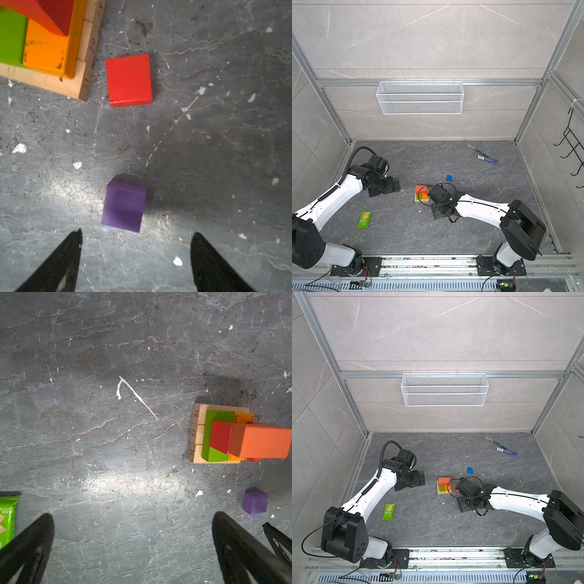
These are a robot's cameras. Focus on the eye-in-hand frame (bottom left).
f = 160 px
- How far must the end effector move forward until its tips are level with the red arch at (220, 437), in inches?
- Approximately 3.8 inches.
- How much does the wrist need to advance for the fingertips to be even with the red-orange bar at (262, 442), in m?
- 0.074 metres along the approach axis.
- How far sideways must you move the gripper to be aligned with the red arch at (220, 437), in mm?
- Roughly 98 millimetres to the right.
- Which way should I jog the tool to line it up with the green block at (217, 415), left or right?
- The green block at (217, 415)? right.
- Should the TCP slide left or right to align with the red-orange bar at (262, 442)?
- From what I can see, right.
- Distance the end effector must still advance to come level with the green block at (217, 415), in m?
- Approx. 0.118 metres.
